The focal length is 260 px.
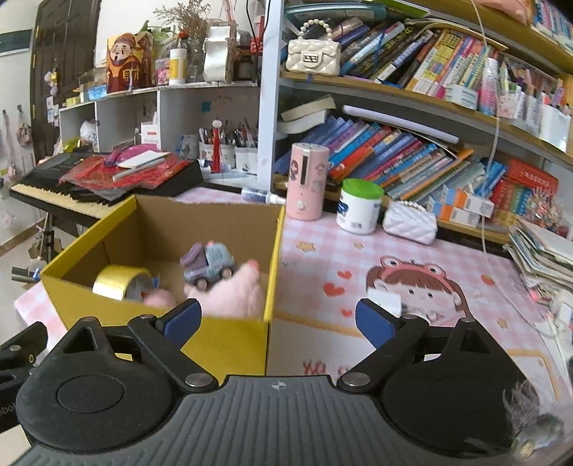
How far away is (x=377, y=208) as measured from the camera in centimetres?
53.8

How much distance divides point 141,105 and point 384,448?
1365mm

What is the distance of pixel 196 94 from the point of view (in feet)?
2.981

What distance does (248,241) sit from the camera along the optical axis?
393mm

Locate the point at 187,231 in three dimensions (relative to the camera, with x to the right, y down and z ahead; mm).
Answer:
(-137, -10, 394)

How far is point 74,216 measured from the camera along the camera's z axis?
0.571m

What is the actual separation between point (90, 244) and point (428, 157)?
2.393 ft

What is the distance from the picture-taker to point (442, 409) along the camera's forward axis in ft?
0.132

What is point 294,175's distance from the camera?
565 millimetres

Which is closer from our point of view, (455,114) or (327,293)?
(327,293)

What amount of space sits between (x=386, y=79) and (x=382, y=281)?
1.619 feet

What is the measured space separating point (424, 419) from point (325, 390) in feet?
0.078

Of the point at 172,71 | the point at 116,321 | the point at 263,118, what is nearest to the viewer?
the point at 116,321

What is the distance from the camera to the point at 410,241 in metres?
0.559

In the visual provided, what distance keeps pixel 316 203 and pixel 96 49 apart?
5.041 feet

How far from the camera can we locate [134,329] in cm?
7.8

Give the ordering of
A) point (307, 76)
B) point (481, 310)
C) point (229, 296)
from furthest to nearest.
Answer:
point (307, 76)
point (481, 310)
point (229, 296)

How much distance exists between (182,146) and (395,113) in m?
0.694

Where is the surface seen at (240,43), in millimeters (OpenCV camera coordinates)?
(-106, -563, 621)

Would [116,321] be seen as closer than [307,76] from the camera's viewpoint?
Yes

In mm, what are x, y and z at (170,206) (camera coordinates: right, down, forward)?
(-159, -47, 376)

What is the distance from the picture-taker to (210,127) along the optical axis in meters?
0.975

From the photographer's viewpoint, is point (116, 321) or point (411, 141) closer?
point (116, 321)
